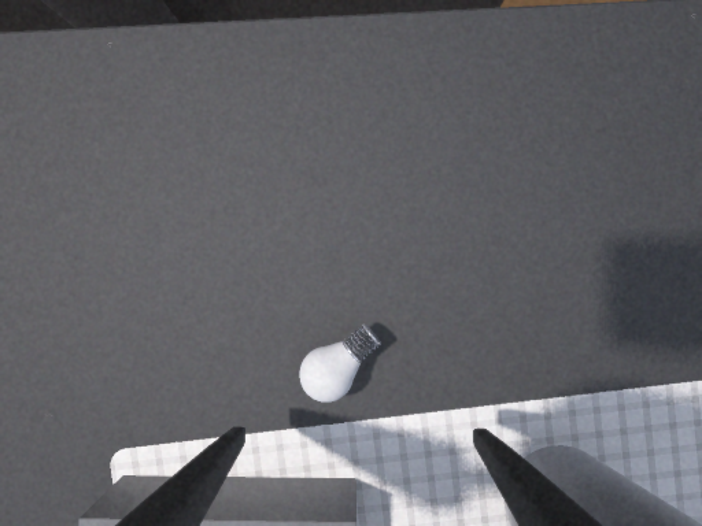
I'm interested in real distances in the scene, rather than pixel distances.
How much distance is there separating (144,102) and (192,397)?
13.5cm

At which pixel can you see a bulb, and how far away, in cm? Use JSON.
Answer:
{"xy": [336, 365], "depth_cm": 15.6}

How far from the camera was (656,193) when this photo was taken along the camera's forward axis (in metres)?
0.173

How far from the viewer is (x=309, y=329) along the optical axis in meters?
0.176

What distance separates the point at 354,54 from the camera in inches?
6.75

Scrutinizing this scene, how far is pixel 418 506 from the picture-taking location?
0.178 m

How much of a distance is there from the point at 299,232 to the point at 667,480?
0.201 meters

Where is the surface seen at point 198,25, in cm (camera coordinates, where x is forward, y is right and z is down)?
(17.2, -6.8, -10.5)

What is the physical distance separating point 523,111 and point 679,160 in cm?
7.3

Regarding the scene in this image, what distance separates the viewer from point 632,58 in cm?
17.1

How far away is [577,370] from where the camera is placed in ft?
0.577

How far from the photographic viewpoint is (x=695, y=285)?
0.571 feet

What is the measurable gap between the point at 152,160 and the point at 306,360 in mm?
112

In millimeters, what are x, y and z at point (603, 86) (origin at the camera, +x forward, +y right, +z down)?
(171, 112, -78)

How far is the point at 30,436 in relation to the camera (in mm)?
179
